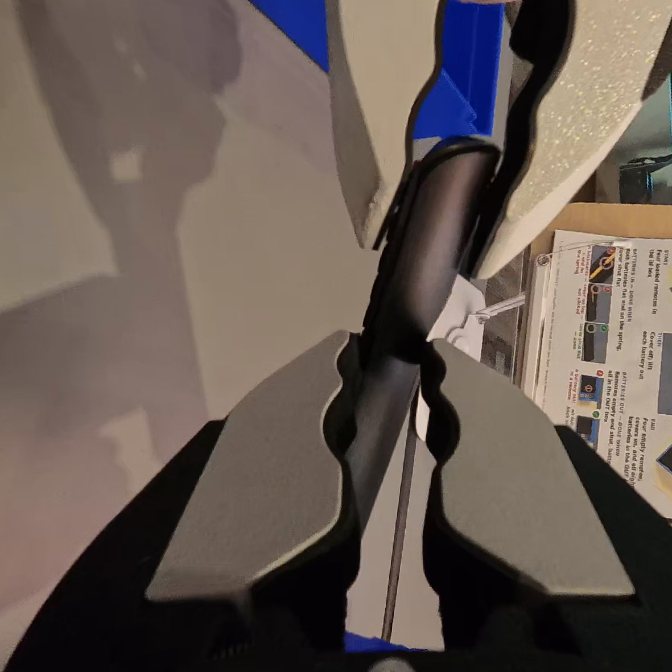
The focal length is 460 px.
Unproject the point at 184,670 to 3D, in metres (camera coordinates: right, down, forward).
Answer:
(-0.018, 0.041, 0.056)

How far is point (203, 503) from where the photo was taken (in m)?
0.08

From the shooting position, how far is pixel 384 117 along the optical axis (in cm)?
10.6

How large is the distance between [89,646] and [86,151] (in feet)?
0.92

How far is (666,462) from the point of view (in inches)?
15.75

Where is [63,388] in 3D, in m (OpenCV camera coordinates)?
(-0.143, 0.030, 0.269)

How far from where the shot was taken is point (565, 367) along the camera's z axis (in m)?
0.45

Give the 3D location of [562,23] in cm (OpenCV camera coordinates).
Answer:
(5.2, -7.0, 10.2)

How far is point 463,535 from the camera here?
6.7 cm

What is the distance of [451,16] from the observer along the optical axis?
19.35 inches

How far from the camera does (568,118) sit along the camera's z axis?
0.10 meters

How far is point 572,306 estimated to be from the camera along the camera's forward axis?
18.06 inches

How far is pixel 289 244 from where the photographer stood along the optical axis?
0.39 meters
